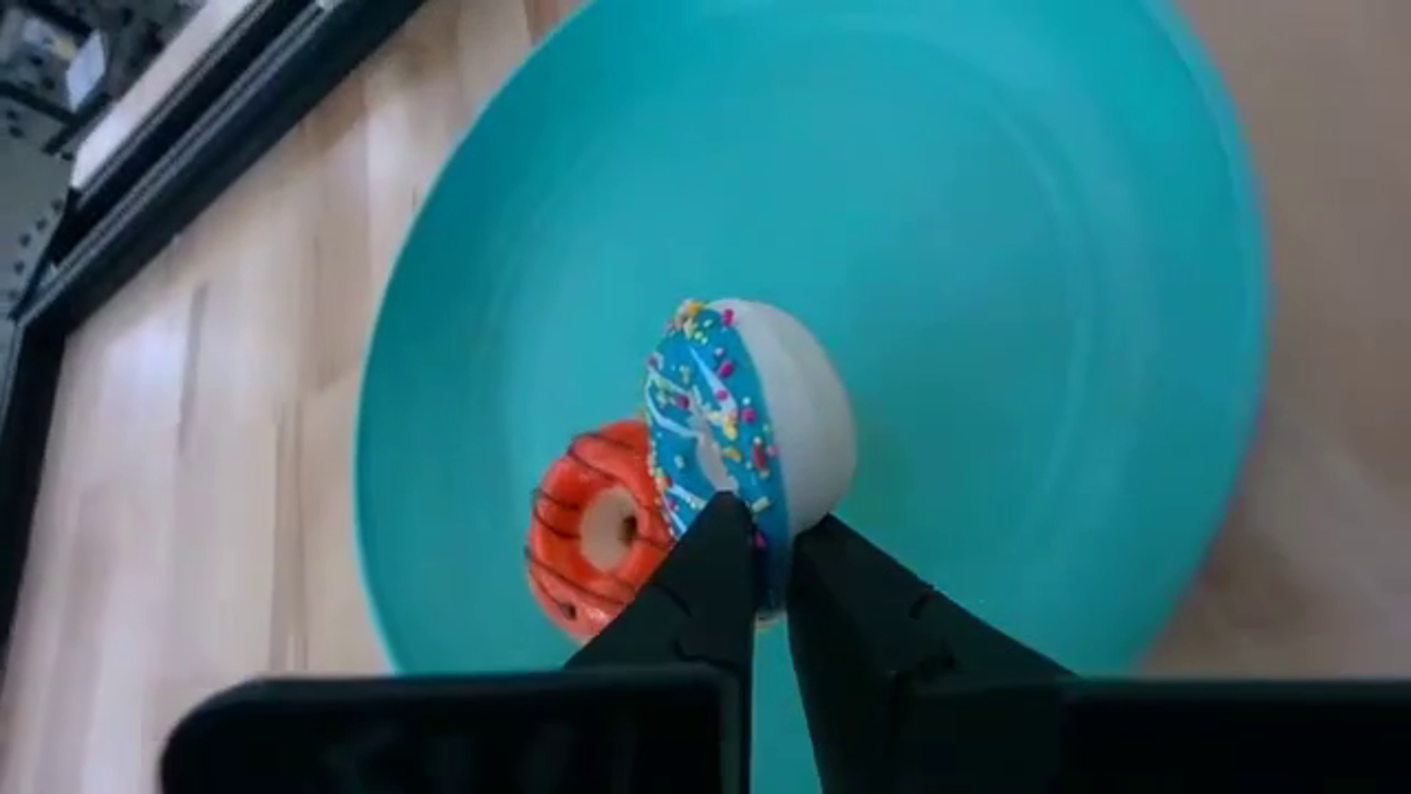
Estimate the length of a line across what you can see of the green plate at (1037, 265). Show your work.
True size ≈ 19.0 cm
Opposite edges: (373, 336), (1262, 336)
Size in the image = 1262 - 373 = 889 px
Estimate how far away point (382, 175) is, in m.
0.284
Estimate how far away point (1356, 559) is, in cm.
9.6
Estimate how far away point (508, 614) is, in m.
0.166
